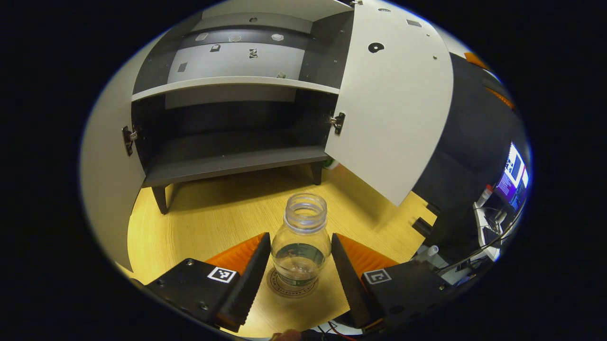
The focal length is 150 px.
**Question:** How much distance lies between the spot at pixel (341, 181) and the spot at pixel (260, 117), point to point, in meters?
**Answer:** 0.372 metres.

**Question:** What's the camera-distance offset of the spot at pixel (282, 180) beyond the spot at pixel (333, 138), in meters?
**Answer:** 0.082 metres.

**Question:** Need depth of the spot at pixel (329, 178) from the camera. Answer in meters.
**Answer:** 0.475 metres.

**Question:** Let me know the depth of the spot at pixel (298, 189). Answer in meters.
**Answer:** 0.402 metres.

